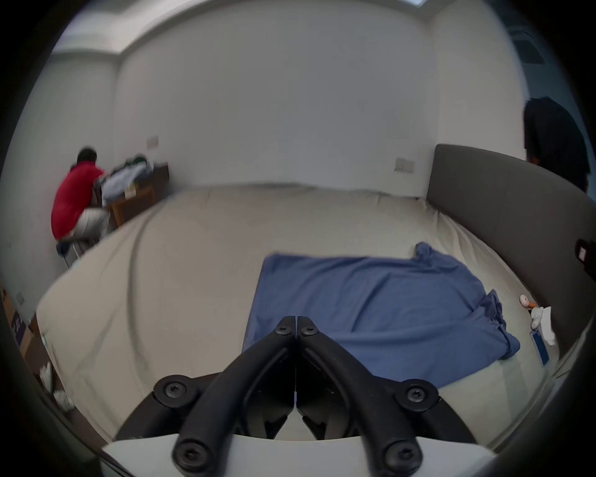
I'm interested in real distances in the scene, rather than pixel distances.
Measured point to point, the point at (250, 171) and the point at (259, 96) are 58.6 centimetres apart.
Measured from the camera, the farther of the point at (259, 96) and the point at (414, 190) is the point at (414, 190).
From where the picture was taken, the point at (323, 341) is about 7.6 centimetres away.
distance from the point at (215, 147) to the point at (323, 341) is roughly 149.7 centimetres
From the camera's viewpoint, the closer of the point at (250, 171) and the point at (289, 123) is the point at (289, 123).
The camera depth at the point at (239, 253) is 50.8 centimetres.
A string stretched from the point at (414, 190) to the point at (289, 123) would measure 111.7 centimetres.
